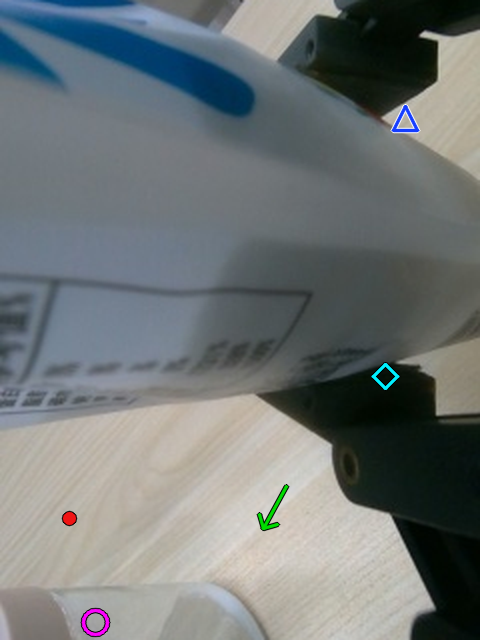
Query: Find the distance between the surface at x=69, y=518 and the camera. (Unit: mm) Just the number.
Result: 284
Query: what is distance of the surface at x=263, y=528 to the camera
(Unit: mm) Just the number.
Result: 181
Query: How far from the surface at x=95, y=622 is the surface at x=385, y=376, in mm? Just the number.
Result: 113
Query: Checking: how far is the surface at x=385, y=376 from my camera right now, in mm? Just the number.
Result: 73
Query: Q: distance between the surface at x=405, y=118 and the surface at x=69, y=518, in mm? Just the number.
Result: 303
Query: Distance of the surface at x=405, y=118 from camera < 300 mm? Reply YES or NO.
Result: YES
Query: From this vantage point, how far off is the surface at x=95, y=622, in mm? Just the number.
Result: 128
